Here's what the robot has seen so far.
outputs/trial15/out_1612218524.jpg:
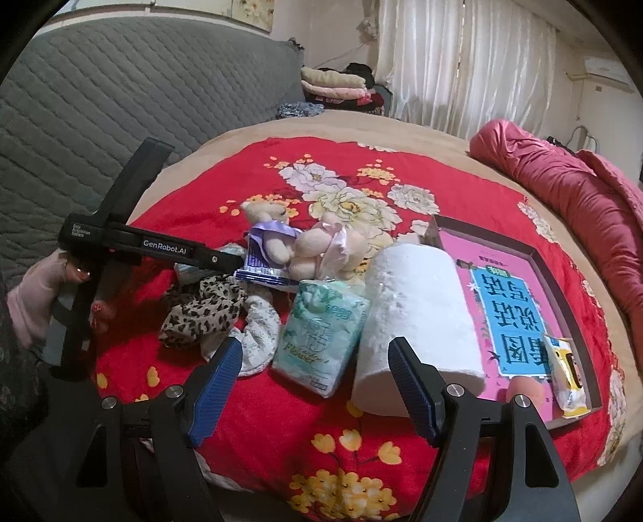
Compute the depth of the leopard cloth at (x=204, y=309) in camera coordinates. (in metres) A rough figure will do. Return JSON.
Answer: {"answer_m": 0.18}
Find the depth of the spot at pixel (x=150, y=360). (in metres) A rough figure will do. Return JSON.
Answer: {"answer_m": 0.18}
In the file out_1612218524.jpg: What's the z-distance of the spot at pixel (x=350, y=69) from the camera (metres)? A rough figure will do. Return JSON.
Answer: {"answer_m": 1.96}
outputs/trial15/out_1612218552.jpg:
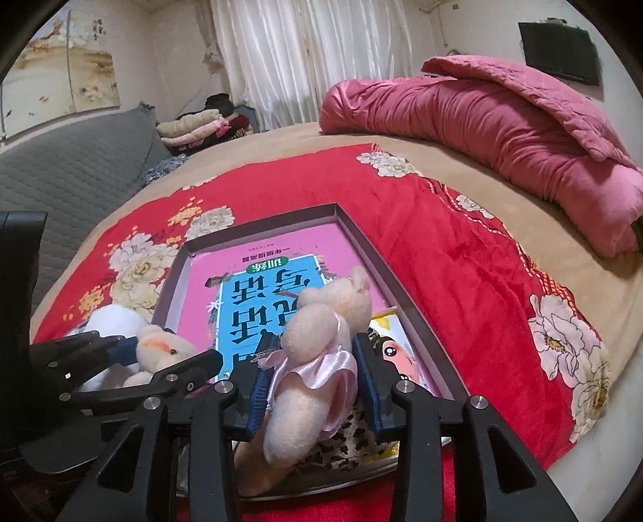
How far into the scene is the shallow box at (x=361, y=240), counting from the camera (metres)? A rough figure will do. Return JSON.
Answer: {"answer_m": 0.27}
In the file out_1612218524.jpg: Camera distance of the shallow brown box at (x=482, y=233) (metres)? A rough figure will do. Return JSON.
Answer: {"answer_m": 0.33}
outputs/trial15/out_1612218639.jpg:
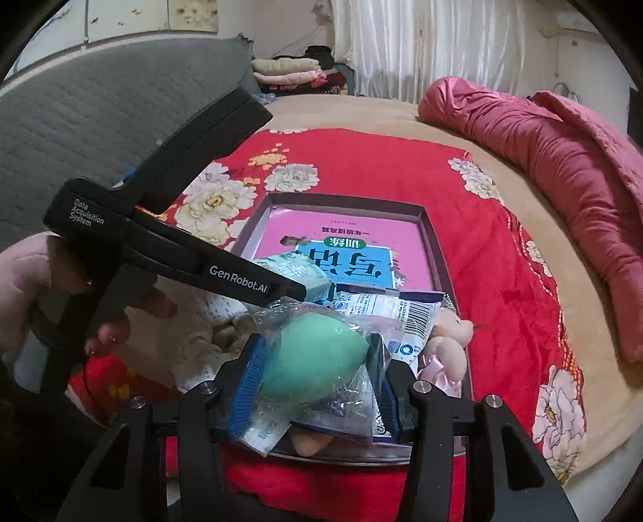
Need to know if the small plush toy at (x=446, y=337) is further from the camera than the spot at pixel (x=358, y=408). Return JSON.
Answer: {"answer": true}
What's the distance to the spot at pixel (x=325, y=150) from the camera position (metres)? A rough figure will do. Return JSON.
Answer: {"answer_m": 0.53}
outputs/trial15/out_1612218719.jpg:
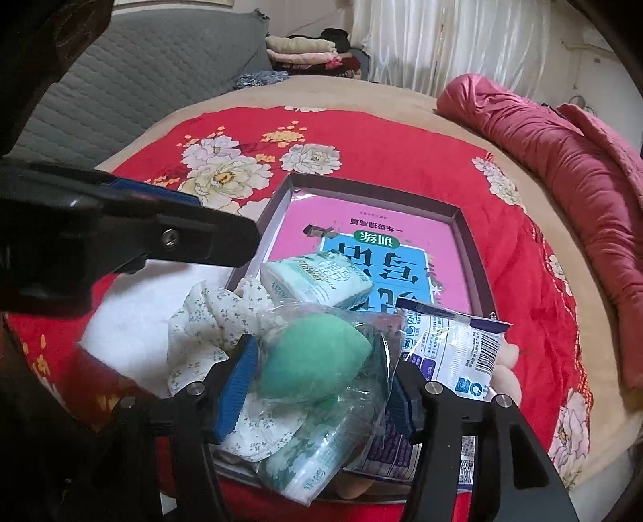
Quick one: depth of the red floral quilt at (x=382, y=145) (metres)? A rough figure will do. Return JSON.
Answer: {"answer_m": 0.45}
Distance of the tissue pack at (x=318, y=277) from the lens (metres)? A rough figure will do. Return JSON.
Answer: {"answer_m": 0.17}
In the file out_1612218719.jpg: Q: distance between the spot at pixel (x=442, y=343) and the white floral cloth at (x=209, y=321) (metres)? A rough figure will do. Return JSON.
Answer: {"answer_m": 0.12}
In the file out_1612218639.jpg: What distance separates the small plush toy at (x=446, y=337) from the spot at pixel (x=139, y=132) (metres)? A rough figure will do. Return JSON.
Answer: {"answer_m": 1.12}
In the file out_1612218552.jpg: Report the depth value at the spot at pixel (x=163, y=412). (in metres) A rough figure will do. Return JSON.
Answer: {"answer_m": 0.06}
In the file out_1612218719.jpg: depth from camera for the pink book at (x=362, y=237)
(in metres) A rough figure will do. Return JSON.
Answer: {"answer_m": 0.26}
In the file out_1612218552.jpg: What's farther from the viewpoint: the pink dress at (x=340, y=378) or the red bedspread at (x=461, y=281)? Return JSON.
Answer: {"answer": "red bedspread"}
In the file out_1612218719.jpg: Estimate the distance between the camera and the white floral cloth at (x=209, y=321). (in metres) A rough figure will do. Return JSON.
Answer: {"answer_m": 0.12}
